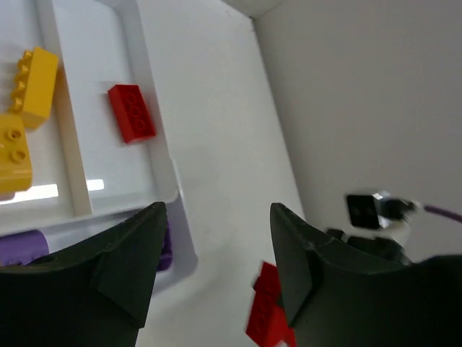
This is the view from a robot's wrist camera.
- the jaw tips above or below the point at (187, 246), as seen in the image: above
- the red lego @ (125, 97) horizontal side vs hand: left
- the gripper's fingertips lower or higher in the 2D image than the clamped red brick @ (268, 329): higher
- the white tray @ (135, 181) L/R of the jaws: left
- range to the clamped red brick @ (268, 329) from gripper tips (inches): 5
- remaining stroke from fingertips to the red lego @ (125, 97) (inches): 7
